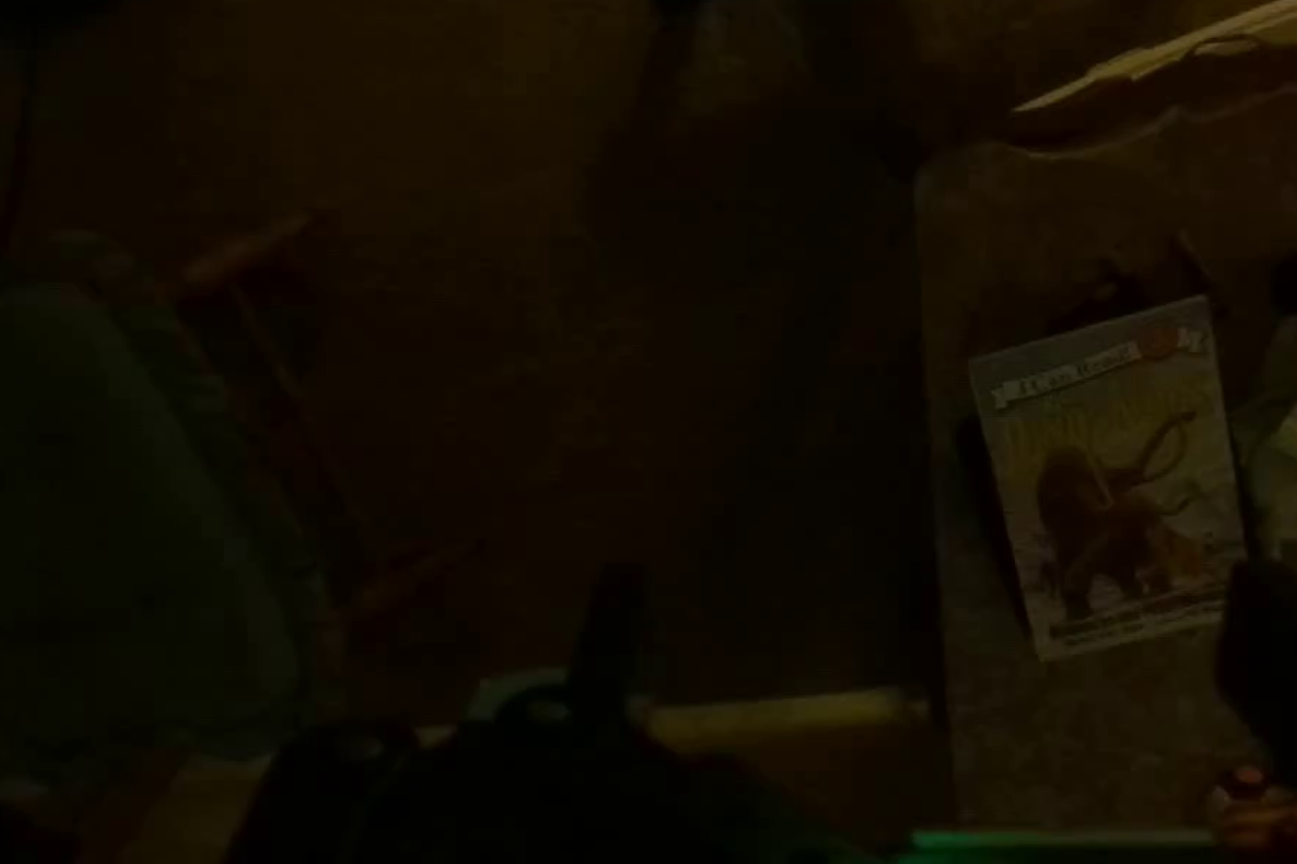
<question>Would a 20 cm gap between the fingers be too small for the book? Reply YES or NO.</question>
<answer>NO</answer>
<question>Assuming the camera doesn't move, which way should the book be pushed sideways so it sits in the horizontal centre of the image?</question>
<answer>left</answer>
